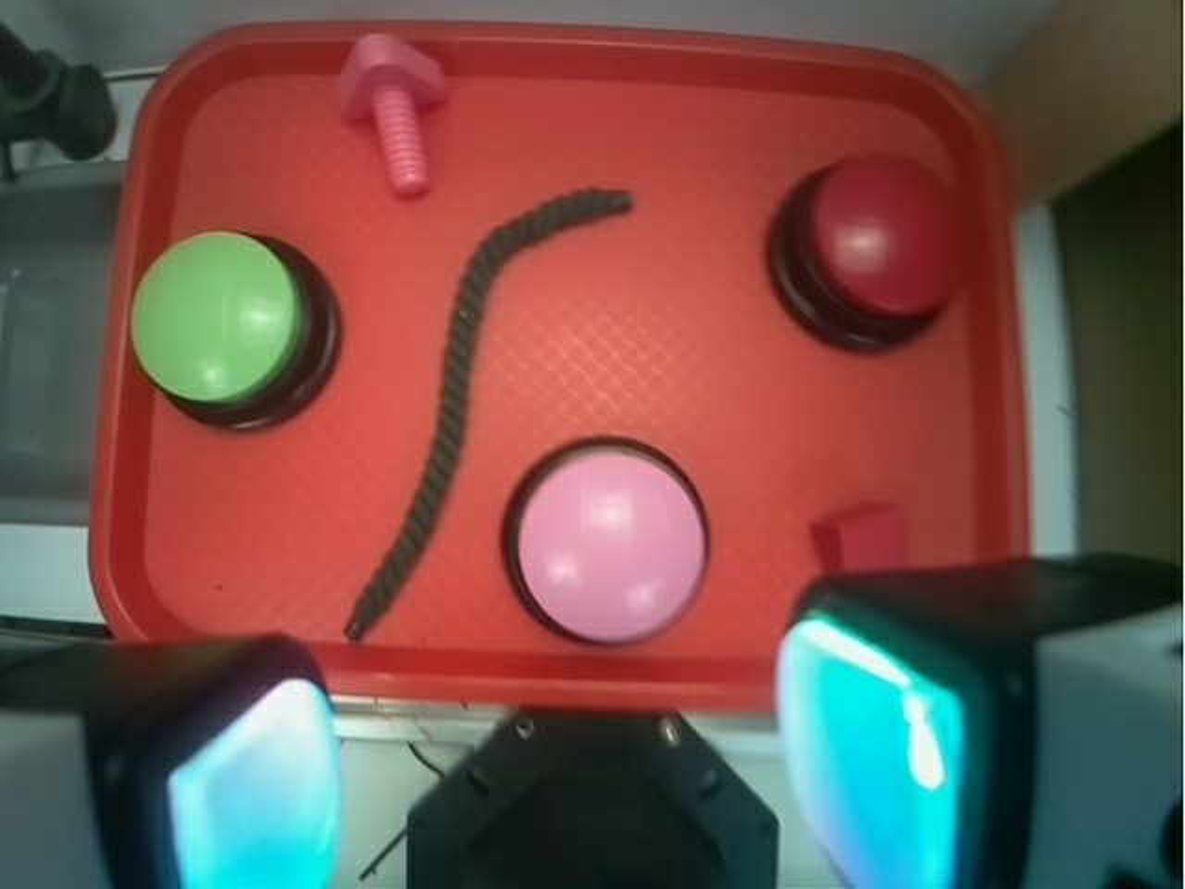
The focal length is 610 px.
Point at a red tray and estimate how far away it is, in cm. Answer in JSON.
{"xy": [554, 54], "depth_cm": 27.6}
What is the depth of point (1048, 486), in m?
0.28
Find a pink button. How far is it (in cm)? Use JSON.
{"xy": [608, 539], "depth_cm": 23.2}
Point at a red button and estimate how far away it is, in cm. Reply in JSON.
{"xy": [885, 243], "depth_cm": 24.5}
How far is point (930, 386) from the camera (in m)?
0.28
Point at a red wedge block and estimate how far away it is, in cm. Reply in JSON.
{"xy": [860, 536], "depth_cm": 25.0}
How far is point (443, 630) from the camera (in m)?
0.26
